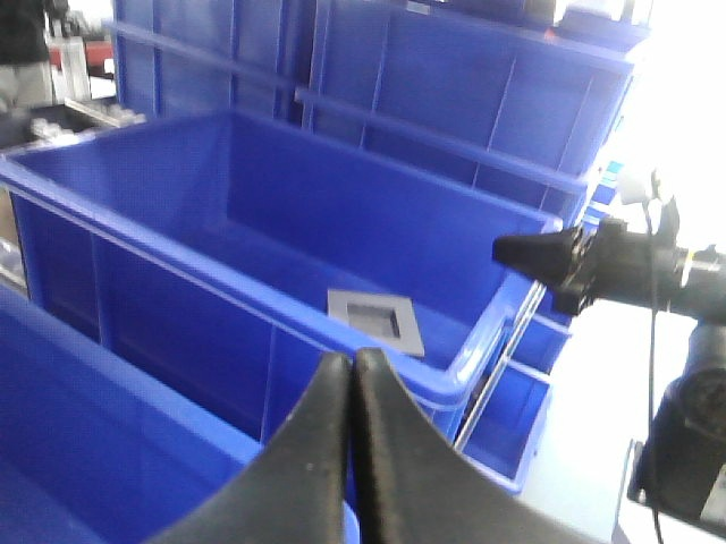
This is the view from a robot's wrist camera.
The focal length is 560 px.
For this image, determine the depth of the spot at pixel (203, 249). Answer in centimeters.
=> 74.8 cm
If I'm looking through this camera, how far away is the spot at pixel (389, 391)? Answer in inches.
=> 3.9 in
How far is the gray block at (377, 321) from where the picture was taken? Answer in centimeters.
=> 59.8 cm
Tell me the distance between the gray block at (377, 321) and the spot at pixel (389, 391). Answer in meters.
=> 0.503 m
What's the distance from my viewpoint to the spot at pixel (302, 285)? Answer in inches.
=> 28.3 in
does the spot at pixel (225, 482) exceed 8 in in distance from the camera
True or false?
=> true
